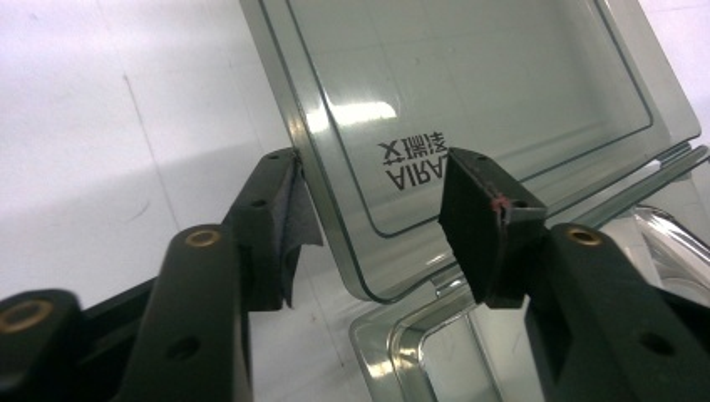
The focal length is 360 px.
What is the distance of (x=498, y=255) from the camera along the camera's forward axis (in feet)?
0.282

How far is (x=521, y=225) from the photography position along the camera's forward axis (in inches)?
3.25

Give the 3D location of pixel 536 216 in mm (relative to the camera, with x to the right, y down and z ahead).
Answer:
(41, 4, 82)

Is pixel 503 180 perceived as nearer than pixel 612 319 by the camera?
No

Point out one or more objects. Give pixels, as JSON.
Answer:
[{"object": "lid", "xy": [468, 76]}]

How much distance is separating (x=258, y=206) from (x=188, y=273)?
0.075 feet

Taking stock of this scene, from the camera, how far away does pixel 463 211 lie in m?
0.103

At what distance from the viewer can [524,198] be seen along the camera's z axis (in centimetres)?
8.6

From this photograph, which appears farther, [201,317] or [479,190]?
[479,190]

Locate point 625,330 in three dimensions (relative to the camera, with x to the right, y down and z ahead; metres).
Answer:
(0.043, 0.020, 0.057)

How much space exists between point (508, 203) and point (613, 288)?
0.027 metres

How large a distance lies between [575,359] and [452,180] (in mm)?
61

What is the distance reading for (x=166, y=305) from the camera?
0.060m

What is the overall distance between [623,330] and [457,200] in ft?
0.185

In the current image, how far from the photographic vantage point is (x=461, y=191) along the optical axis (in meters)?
0.104

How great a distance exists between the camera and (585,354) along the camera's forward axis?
0.060 metres

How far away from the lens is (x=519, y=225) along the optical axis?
8.2 centimetres
